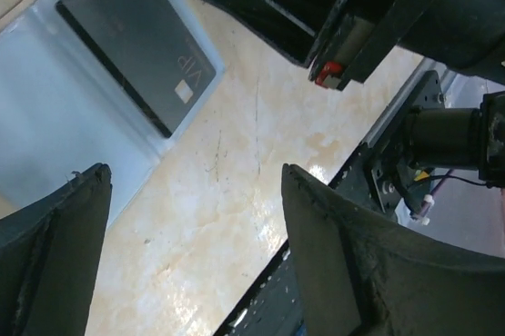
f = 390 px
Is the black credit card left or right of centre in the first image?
left
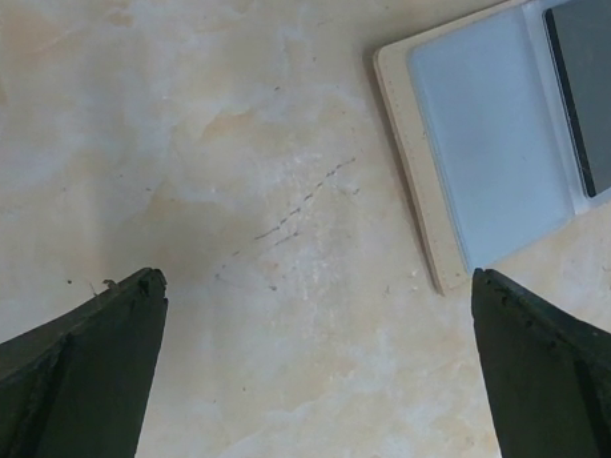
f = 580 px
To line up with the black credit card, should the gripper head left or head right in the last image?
right
